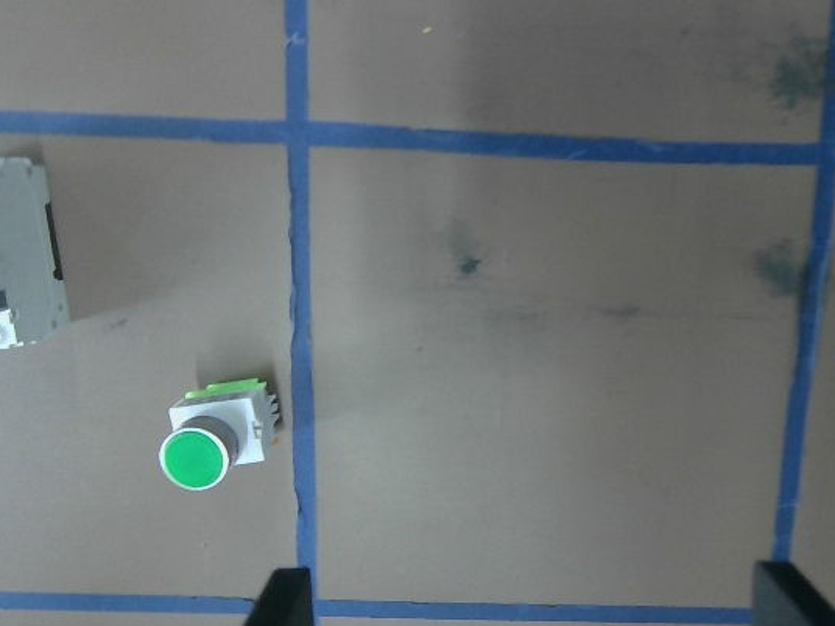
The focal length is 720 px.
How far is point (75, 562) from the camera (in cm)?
36.4
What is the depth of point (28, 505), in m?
0.36
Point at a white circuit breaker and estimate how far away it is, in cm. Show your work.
Location: (17, 301)
Opposite edges: (18, 158), (18, 344)
Size in the image = 344 - 158 = 186 px
True size: about 8.0 cm
Distance from the camera = focal length * true size / size in the image = 720 * 8.0 / 186 = 31.0 cm
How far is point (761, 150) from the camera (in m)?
0.33
